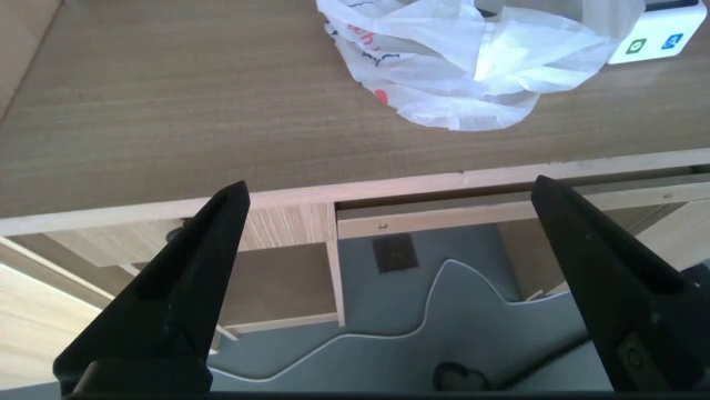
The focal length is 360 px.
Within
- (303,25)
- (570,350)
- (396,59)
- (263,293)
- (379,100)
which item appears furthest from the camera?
(570,350)

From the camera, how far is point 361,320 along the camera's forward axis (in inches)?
39.13

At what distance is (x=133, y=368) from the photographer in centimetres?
6.7

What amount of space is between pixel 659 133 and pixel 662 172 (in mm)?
55

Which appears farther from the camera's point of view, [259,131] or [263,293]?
[263,293]

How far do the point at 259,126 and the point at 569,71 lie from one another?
0.306m

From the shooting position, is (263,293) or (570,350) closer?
(263,293)

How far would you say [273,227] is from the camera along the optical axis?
1.371 ft

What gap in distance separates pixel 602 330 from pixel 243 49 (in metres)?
0.445

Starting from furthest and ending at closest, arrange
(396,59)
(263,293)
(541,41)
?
(263,293)
(396,59)
(541,41)

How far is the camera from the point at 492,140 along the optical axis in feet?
1.194

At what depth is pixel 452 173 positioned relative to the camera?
0.344 m

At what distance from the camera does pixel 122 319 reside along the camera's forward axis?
0.074 meters

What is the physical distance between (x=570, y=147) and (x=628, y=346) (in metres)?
0.324

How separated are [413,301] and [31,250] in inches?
33.54

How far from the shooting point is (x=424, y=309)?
1.016m

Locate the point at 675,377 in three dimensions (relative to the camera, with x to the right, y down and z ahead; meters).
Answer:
(0.060, 0.032, 0.070)

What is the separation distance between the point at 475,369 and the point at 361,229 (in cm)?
69.2

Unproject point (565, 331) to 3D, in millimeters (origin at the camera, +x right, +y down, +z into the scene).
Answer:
(566, 343, 999)

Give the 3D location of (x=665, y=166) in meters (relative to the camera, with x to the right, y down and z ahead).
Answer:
(0.303, -0.042, 0.359)

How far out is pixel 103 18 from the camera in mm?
451

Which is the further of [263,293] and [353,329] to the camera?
[353,329]

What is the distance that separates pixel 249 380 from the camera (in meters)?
0.904
